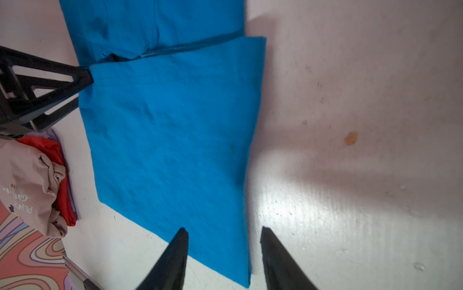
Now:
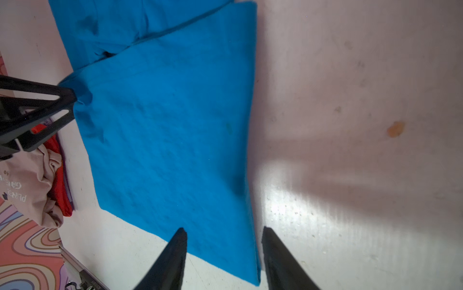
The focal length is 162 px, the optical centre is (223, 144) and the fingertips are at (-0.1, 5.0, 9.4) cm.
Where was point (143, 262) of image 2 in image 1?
[144, 267]
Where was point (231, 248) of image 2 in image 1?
[223, 248]
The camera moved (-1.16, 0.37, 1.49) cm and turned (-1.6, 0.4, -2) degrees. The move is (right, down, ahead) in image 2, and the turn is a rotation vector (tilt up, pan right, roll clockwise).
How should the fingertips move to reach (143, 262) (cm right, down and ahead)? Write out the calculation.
In image 1: (144, 267)
Lens distortion: small
Corrected for the turn = (144, 267) rotated by (1.6, -0.4, 2) degrees = (140, 258)
Disparity in y = 258 - 262 = -4 px, too small to triangulate
Depth ≈ 25.5 cm
Right of the camera ≈ -12.4 cm
Down from the camera ≈ 17.3 cm
Offset = (right, down, depth) - fingertips = (-12.4, 17.3, 25.5) - (-0.1, 5.0, 9.4) = (-12.3, 12.3, 16.1) cm
If I closed now, would that point be between the fingertips? no
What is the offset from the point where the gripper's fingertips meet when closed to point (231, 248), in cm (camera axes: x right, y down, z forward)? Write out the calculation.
In image 1: (223, 248)
Lens distortion: small
Corrected for the turn = (223, 248) rotated by (1.6, -0.4, 2) degrees = (218, 242)
Disparity in x = 218 - 231 = -13 px
Pixels from centre = 218 - 223 = -5 px
Depth = (focal length × move right - pixels from centre × move ahead) / disparity = (162 × (-1.16) - (-5) × 1.49) / (-13) = (-187.92 - (-7.45)) / (-13) = -180.47 / (-13) = 13.9 cm
Right of the camera ≈ 0.7 cm
Down from the camera ≈ 8.3 cm
Offset = (right, down, depth) - fingertips = (0.7, 8.3, 13.9) - (-0.1, 5.0, 9.4) = (0.8, 3.3, 4.5) cm
If I closed now, would that point be between the fingertips? no
